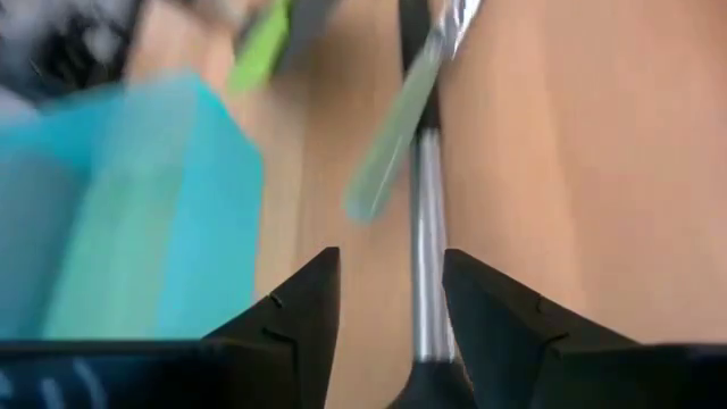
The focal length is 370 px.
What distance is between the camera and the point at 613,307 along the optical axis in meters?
0.148

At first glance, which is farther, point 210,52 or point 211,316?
point 210,52

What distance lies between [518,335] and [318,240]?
0.146 meters

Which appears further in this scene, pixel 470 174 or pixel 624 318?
pixel 470 174

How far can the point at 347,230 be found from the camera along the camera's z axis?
19.9cm

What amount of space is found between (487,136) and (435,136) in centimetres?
2.9

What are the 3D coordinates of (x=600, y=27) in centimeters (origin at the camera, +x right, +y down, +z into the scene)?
(12.3, -9.0, 18.8)

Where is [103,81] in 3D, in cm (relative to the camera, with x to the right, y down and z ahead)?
(-22.0, -10.3, 31.2)

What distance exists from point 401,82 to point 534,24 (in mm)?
78

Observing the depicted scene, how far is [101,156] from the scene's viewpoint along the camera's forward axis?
0.277 m

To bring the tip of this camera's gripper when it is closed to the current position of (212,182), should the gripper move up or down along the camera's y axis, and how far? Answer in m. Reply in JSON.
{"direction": "up", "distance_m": 0.028}

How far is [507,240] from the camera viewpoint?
170 millimetres

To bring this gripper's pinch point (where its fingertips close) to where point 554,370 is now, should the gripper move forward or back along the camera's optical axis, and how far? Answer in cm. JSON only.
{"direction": "back", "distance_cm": 5.2}

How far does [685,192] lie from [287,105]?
21.3 centimetres

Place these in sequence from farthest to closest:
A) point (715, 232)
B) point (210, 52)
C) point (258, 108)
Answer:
point (210, 52) → point (258, 108) → point (715, 232)

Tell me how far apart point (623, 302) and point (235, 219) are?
0.183 metres

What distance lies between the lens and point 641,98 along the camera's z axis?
0.170 meters

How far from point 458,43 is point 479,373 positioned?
181 mm

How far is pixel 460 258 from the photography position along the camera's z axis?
0.321 ft

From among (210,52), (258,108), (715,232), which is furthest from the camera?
(210,52)

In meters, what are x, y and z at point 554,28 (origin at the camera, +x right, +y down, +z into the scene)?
(0.104, -0.093, 0.196)

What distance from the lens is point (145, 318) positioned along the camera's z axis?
224 mm

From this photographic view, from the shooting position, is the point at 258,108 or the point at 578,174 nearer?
the point at 578,174

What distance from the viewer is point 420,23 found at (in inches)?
8.48

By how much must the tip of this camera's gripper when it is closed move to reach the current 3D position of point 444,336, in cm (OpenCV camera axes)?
(2.5, 3.9, 4.8)

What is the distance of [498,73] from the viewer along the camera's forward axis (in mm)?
199

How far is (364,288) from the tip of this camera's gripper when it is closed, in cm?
8.1
